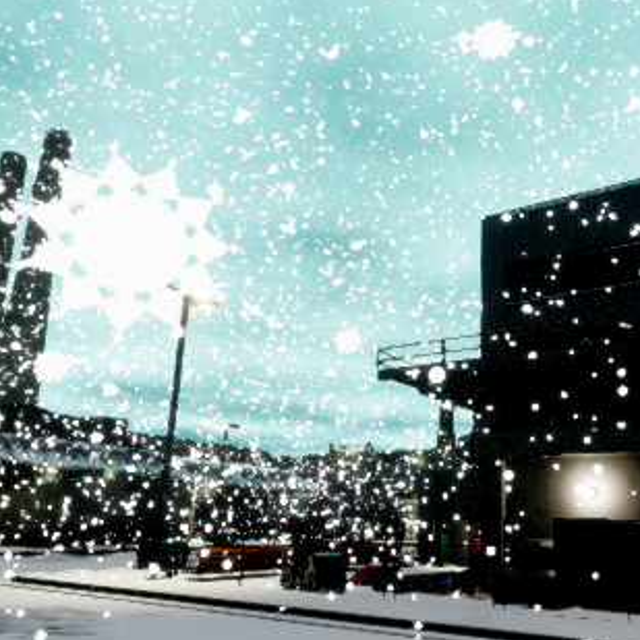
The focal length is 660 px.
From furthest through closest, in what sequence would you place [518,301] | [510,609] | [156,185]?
[518,301] > [510,609] > [156,185]

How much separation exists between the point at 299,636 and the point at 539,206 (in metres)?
20.0

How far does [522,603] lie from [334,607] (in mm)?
5935

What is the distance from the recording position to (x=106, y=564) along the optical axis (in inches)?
1334

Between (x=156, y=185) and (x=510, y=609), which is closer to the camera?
(x=156, y=185)

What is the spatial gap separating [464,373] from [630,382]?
6.15 meters

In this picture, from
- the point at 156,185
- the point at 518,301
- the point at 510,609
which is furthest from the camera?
the point at 518,301

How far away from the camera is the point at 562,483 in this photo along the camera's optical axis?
2307 cm

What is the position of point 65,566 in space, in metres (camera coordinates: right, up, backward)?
(-11.25, -11.38, -32.19)

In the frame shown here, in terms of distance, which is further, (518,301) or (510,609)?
(518,301)

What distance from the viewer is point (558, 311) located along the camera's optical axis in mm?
24993

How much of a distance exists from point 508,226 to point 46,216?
28.4 meters

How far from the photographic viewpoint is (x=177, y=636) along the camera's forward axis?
43.1 ft

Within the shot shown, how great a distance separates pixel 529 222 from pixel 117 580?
20.2 m

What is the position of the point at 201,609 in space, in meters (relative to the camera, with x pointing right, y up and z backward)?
(-2.77, -7.27, -16.90)

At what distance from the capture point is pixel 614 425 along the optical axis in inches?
830

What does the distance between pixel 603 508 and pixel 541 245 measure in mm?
10742

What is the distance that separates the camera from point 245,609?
54.0ft

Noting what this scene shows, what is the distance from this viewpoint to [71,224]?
689 millimetres

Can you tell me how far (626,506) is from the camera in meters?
21.3

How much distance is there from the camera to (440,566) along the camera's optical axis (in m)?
32.8

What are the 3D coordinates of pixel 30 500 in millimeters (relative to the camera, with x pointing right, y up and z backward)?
(-17778, -11583, -45223)
